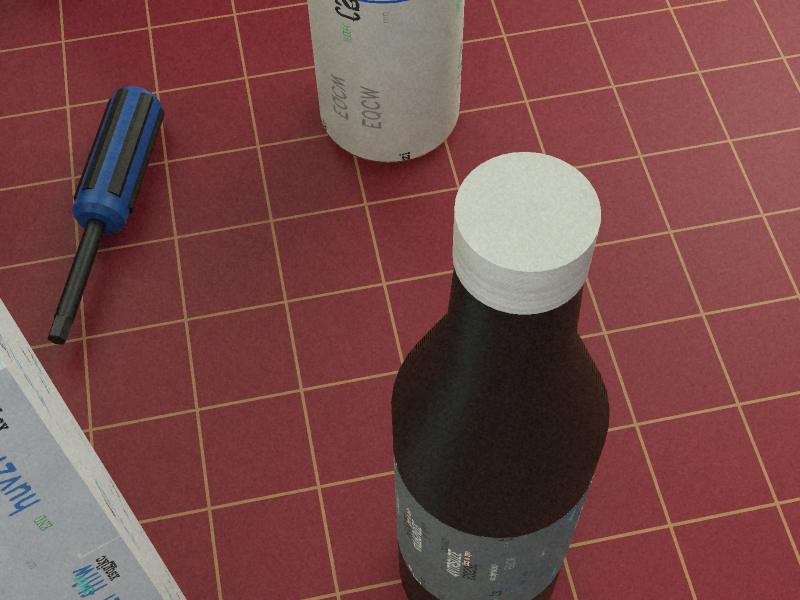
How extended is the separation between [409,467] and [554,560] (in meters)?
0.078

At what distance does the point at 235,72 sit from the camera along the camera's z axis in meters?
0.560

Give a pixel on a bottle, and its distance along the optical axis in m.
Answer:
(502, 392), 0.272 m

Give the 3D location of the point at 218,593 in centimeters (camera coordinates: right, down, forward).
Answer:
(-6.8, 11.0, 42.8)

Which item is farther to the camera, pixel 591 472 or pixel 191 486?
pixel 191 486

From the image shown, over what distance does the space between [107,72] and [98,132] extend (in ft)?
0.178

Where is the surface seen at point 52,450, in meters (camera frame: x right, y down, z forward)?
(-0.054, 0.023, 0.176)

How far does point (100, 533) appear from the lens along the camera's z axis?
0.678 feet

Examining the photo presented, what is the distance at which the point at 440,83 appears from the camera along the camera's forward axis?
0.492 metres

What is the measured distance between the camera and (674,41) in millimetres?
566

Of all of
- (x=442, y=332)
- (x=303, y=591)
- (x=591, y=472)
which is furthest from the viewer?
(x=303, y=591)

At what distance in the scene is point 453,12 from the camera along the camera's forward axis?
18.26 inches

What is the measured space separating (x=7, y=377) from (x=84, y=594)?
0.083 m

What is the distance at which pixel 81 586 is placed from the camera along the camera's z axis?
22.0 cm

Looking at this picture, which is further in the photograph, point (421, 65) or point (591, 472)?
point (421, 65)

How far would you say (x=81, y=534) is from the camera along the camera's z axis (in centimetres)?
20.3

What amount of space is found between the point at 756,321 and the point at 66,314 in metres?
0.289

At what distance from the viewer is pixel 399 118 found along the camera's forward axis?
19.61 inches
